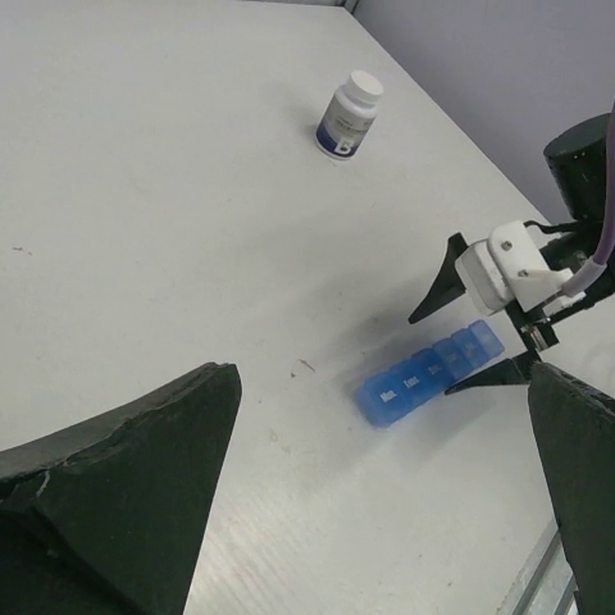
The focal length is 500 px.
Input: how wide would u say the small white-capped bottle is
Round it.
Output: approximately 5 cm
Input: How long is the small white-capped bottle, as best you can tell? Round it.
Output: approximately 9 cm
Input: Checking: how far is the small white-capped bottle from my camera right now? Round it.
Output: approximately 53 cm
